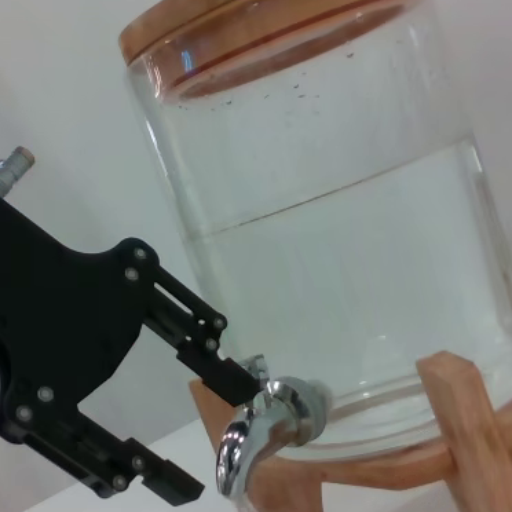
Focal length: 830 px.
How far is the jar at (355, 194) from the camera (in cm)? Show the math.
True span ≈ 14.3 cm
Endpoints: (191, 250), (478, 154)
Span in the image = √((478 - 191)² + (250 - 154)²) = 303 px
Distance from the camera = focal length · true span / span in the image = 830 · 14.3 / 303 = 39.2 cm
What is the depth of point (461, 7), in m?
0.519
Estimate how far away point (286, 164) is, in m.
0.375
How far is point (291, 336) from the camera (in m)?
0.398
